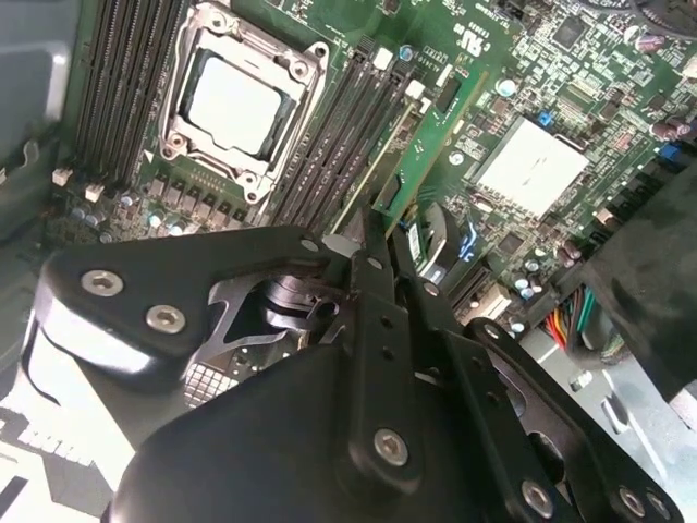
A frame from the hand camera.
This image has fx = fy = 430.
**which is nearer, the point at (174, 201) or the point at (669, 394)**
point at (669, 394)

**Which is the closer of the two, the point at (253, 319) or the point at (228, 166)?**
point at (253, 319)

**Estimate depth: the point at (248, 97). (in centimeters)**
23.1

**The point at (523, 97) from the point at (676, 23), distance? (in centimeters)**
7.2

